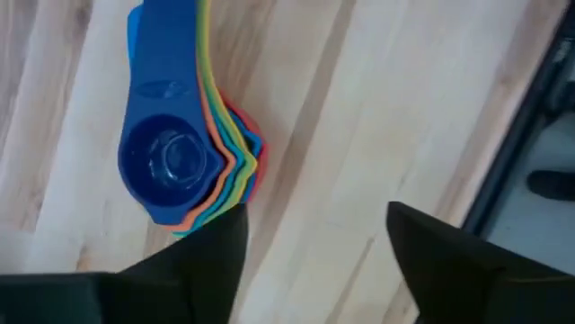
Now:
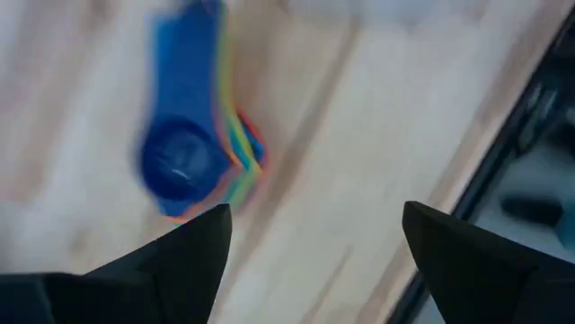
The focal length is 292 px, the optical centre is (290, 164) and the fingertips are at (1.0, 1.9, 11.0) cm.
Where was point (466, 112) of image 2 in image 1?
[485, 75]
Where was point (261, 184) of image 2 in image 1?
[261, 178]
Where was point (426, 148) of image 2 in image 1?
[443, 121]
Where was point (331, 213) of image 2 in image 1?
[345, 203]
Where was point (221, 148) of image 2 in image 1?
[212, 143]
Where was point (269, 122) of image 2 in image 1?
[267, 113]
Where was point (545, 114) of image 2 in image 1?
[573, 74]
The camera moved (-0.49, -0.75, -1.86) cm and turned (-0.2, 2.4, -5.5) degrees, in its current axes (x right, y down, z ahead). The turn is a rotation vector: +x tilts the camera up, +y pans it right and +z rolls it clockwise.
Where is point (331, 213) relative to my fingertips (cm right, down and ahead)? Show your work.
Match in image 1: (345, 203)
Lens distortion: small
With the camera's turn undone = (345, 203) rotated by (0.2, -2.4, 5.5) degrees = (329, 206)
Parallax in y = 206 − 213 = -7 px, too small to triangulate
Depth ≈ 23.9 cm
Right of the camera = (x − centre x) × depth / focal length = (331 − 290) × 23.9 / 292 = 3.4 cm
Down from the camera = (y − centre y) × depth / focal length = (213 − 164) × 23.9 / 292 = 4.0 cm
From the fingertips = (right, down, depth) − fingertips = (3.4, 4.0, 23.9) − (1.0, 1.9, 11.0) = (2.4, 2.1, 12.9) cm
Between the fingers? no
